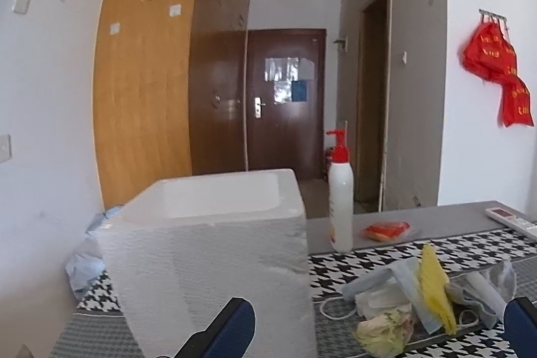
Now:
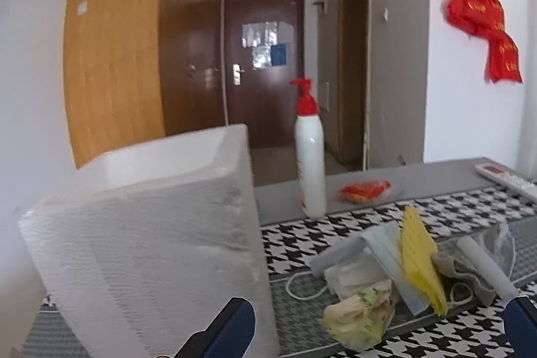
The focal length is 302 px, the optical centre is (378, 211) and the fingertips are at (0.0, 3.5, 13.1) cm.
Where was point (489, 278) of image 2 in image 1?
[493, 306]
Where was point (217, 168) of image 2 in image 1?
[289, 209]
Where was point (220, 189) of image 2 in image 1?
[293, 226]
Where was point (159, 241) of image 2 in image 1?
[237, 261]
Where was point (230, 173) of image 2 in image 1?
[300, 214]
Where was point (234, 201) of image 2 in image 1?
[302, 235]
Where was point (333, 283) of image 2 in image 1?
[363, 306]
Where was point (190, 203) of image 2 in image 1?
[268, 234]
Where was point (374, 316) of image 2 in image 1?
[397, 332]
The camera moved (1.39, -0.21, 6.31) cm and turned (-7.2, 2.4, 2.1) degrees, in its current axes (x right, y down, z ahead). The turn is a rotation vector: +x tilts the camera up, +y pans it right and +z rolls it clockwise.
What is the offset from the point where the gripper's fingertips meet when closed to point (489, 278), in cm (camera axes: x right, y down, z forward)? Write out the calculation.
Match in image 1: (493, 306)
Lens distortion: too large to triangulate
Estimated depth ~ 30.0 cm
Right of the camera ~ 11.8 cm
Down from the camera ~ 7.1 cm
Offset = (right, down, depth) - fingertips = (11.8, 7.1, 30.0) - (0.0, 3.5, 13.1) = (11.8, 3.6, 16.9) cm
Would closing now pinch that exact spot? no
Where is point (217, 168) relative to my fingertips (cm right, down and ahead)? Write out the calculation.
Match in image 1: (289, 209)
Lens distortion: too large to triangulate
Estimated depth ~ 14.9 cm
Right of the camera ~ -8.9 cm
Down from the camera ~ -2.4 cm
Offset = (right, down, depth) - fingertips = (-8.9, -2.4, 14.9) - (0.0, 3.5, 13.1) = (-8.9, -5.9, 1.8) cm
Would closing now pinch that exact spot? no
